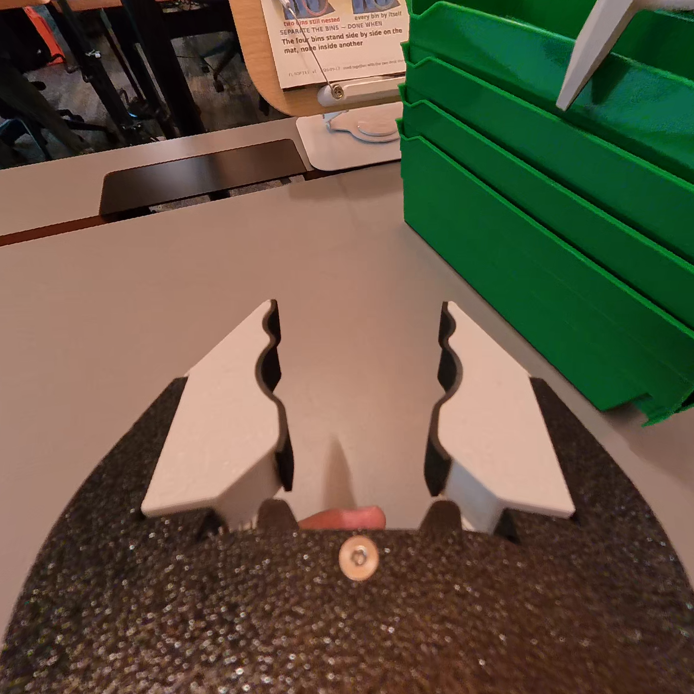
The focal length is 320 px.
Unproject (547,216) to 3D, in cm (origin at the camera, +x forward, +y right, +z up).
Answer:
(19.1, 12.5, 8.1)

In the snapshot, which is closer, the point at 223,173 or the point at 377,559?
the point at 377,559

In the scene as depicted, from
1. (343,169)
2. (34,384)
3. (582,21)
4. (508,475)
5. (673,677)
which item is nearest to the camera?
(673,677)

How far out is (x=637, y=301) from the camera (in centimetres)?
16.3

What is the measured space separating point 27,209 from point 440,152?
19.34 inches

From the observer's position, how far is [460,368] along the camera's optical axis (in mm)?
94

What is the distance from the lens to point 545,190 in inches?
7.22

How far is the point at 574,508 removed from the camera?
0.060m

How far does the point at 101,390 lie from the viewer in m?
0.272

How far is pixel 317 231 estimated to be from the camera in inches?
14.19

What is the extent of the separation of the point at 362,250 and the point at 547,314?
0.615ft

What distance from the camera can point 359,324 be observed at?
290 mm

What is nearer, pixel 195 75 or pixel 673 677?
pixel 673 677

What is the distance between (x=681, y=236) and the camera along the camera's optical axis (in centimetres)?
13.8

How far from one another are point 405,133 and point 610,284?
0.695ft

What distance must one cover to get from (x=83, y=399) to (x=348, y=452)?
0.215 meters

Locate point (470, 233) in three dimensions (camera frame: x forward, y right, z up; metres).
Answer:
(0.263, 0.105, 0.095)
